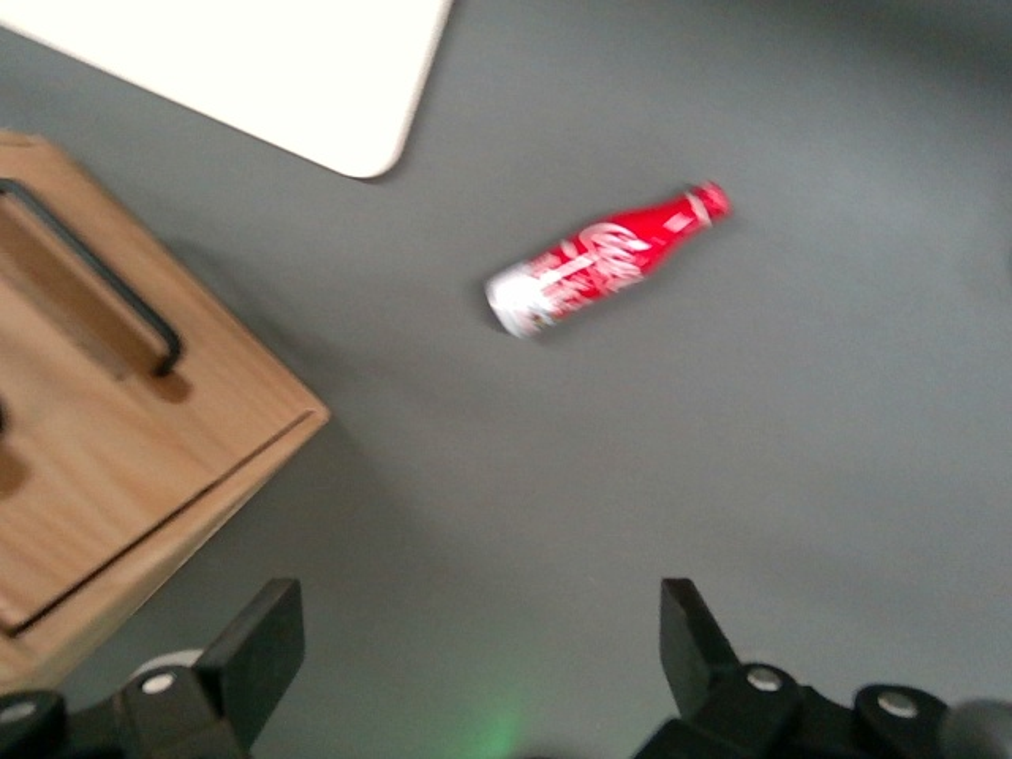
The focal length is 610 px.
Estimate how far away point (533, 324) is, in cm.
48.5
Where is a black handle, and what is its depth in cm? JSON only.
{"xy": [11, 188], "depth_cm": 40.5}
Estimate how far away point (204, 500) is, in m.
0.40
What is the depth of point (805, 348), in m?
0.51
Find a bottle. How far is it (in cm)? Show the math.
Location: (612, 253)
Endpoints: (495, 314), (726, 196)
Apparent span = √((726 − 495)² + (314 − 196)²) = 259 px
Actual span ≈ 19.5 cm
Distance = focal length × actual span ÷ apparent span = 610 × 19.5 ÷ 259 = 45.9 cm
